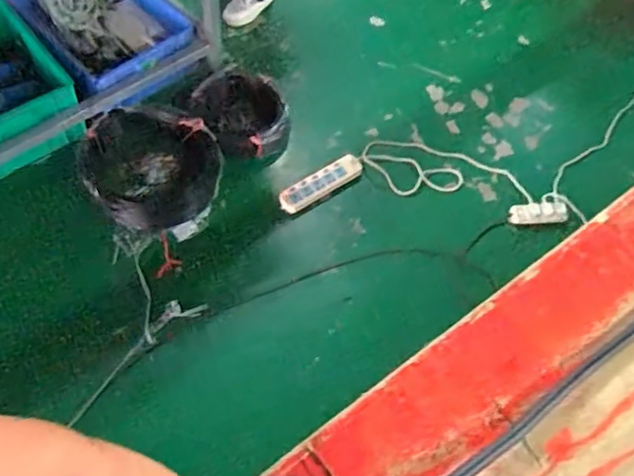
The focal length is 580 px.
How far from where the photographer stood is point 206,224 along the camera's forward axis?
1700 millimetres

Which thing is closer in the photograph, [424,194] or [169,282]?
[169,282]

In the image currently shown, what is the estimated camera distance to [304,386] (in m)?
1.508

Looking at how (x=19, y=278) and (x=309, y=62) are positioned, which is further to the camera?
(x=309, y=62)

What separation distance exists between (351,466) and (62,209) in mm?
1285

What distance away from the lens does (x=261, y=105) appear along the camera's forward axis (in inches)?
73.63

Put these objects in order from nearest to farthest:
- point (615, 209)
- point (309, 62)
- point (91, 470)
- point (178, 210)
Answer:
point (91, 470) → point (615, 209) → point (178, 210) → point (309, 62)

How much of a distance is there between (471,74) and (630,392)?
60.83 inches

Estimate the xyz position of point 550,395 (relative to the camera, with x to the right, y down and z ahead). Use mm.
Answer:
(310, 210, 798)

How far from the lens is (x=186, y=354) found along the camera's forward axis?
1517 millimetres

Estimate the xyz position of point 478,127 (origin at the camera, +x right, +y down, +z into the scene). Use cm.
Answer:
(54.9, -37.6, 200.9)

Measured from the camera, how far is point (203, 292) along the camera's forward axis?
158.9cm

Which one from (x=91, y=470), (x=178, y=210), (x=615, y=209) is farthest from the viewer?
(x=178, y=210)

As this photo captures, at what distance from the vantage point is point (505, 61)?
7.273ft

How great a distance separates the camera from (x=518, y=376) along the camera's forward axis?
82.0cm

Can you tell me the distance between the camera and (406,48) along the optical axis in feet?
7.223

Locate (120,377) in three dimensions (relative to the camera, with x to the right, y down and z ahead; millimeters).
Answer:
(-510, 361, 1469)

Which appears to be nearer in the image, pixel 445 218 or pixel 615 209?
pixel 615 209

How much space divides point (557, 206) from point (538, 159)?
18.5 centimetres

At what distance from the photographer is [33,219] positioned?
1.635 meters

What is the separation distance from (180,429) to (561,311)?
982mm

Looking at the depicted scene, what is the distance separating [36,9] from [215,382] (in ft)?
4.255

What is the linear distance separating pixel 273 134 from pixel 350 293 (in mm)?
575
